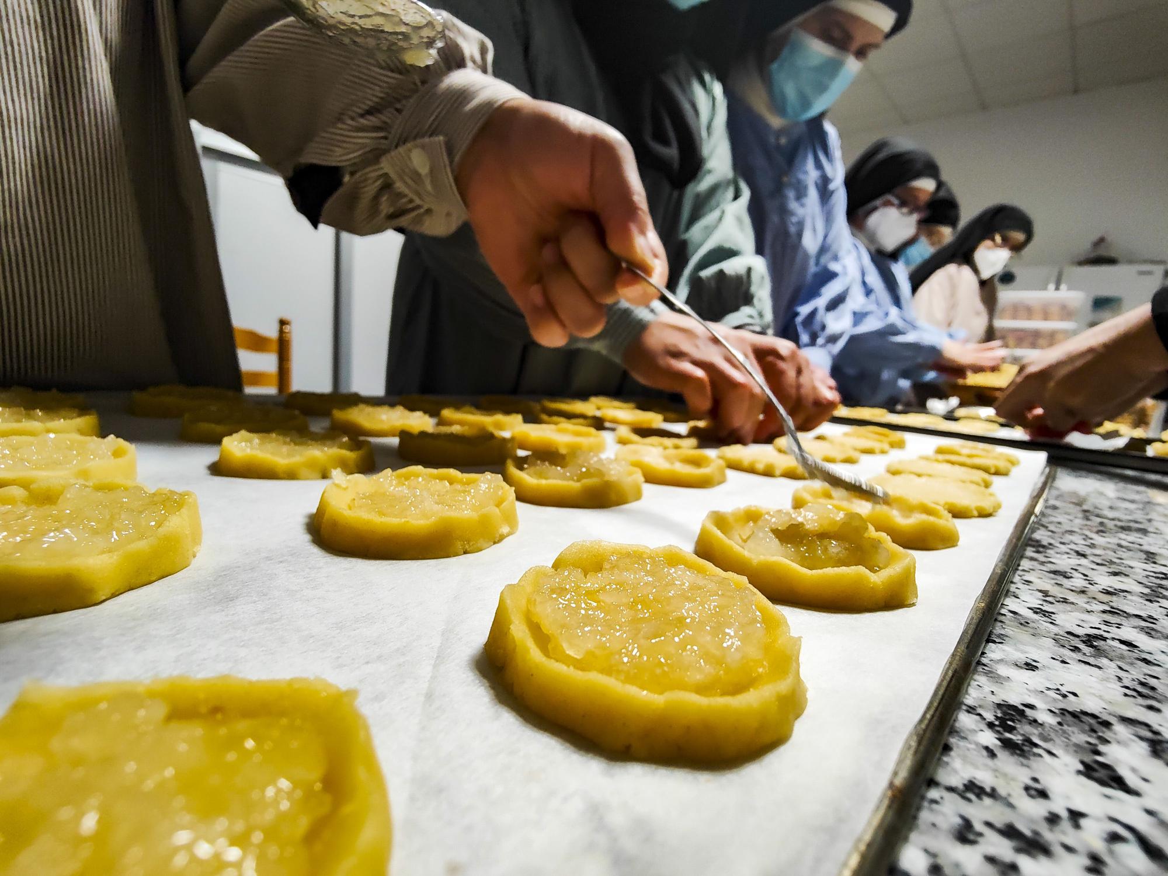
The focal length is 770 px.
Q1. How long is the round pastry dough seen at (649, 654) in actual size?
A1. 7.7 centimeters

